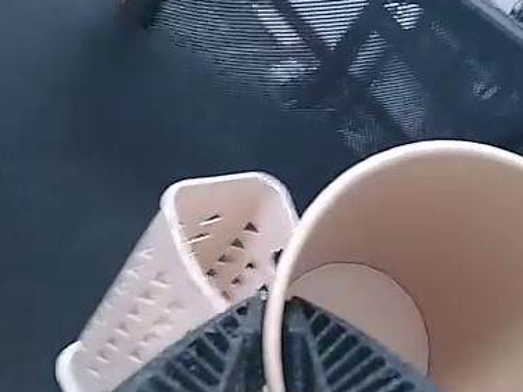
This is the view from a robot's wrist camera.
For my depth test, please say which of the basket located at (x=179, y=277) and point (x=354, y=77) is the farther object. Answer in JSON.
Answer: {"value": "point (x=354, y=77)"}
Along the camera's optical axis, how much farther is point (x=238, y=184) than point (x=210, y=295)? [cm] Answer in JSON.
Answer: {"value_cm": 6.5}
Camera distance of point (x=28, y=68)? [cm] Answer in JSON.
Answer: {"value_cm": 49.6}
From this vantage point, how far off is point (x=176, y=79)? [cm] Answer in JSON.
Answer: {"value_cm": 57.8}
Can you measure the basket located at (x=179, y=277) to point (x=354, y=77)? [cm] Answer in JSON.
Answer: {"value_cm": 38.5}
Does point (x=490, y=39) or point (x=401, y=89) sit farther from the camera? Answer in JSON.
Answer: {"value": "point (x=401, y=89)"}
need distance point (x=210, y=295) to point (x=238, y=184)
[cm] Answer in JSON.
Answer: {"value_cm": 8.1}
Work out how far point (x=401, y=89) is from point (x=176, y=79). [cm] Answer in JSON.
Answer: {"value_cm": 21.3}
